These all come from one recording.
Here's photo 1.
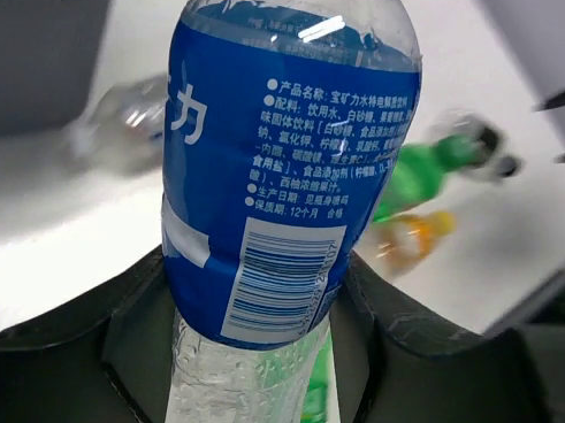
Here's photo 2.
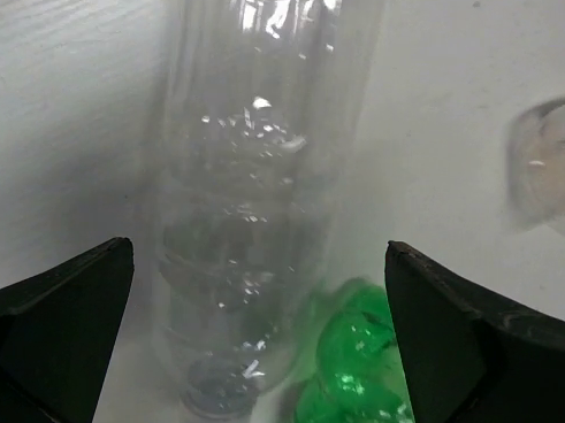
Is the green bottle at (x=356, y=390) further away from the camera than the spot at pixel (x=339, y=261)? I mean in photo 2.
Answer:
no
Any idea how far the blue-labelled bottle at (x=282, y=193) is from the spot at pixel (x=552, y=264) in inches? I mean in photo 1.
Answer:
26.8
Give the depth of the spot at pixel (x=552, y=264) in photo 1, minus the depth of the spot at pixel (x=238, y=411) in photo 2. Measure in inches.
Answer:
16.0
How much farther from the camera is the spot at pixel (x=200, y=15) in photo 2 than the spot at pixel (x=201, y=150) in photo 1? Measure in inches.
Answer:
2.9
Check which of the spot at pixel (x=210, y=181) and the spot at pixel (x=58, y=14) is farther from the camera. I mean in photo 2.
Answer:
spot at pixel (x=210, y=181)
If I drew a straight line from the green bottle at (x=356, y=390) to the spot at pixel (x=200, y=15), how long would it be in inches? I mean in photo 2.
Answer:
6.2
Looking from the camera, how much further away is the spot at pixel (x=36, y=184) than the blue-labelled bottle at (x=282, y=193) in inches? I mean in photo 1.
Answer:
12.0
